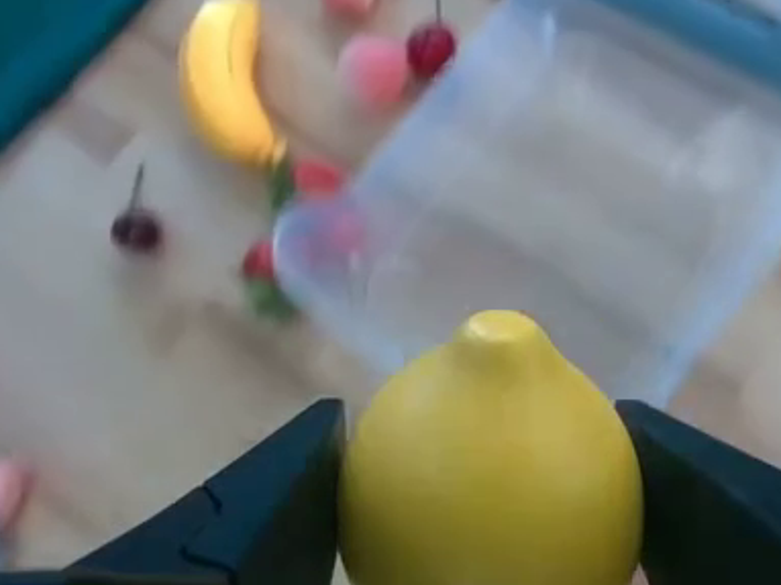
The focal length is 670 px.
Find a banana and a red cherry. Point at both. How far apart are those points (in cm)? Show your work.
Banana: at (221, 41), depth ≈ 31.4 cm
Red cherry: at (429, 43), depth ≈ 30.9 cm
Difference in the image plane ≈ 9.9 cm
Depth difference = 31.4 − 30.9 = 0.5 cm
Straight-line distance = √(difference in the image plane² + depth difference²) = √(9.9² + 0.5²) = 9.9 cm
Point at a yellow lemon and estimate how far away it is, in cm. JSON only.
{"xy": [488, 471], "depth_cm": 8.3}
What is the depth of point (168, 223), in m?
0.331
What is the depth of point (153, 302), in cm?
32.1
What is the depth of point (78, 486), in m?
0.304
